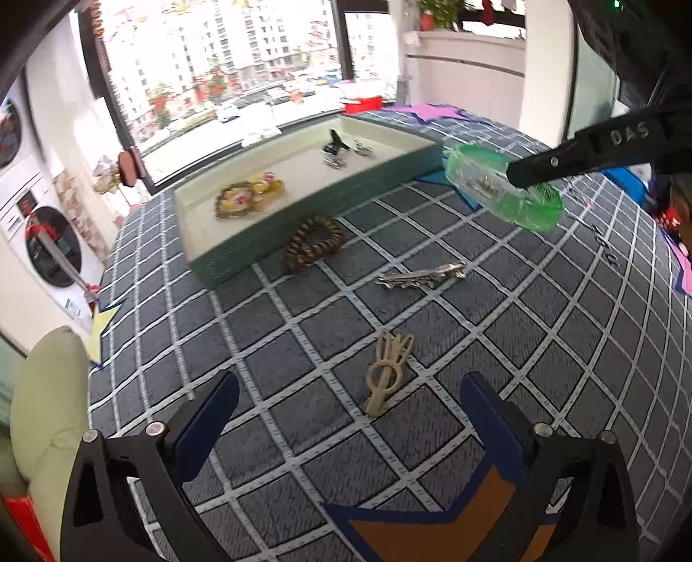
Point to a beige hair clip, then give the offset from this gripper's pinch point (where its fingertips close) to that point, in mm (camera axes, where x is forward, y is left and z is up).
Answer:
[387, 372], offset (-6, -19, -2)

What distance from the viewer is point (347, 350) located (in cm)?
13.8

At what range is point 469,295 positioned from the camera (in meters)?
0.15

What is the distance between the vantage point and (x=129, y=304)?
187 mm

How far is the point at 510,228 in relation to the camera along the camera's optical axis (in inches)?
7.11

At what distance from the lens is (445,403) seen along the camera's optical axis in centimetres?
11.3

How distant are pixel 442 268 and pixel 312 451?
130 millimetres

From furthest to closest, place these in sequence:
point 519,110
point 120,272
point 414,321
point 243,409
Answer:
point 519,110 → point 120,272 → point 414,321 → point 243,409

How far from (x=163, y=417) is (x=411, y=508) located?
145 millimetres

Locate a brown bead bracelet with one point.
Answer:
(314, 242)

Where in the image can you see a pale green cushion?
[48,402]

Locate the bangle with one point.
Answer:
(502,190)

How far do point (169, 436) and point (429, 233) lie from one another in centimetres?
19.2

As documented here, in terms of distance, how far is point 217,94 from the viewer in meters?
1.30

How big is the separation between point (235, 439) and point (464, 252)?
182 mm

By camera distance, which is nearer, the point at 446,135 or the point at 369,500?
the point at 369,500

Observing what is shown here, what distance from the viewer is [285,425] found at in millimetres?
117

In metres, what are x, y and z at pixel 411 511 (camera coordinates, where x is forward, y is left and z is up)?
(0.084, -0.027, -0.092)

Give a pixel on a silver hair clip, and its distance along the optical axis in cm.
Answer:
(422, 275), 16.2 cm

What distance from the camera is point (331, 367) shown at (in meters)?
0.13

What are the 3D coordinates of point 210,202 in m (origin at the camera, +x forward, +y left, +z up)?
(0.267, 0.161, 0.109)

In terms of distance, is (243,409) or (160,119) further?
(160,119)
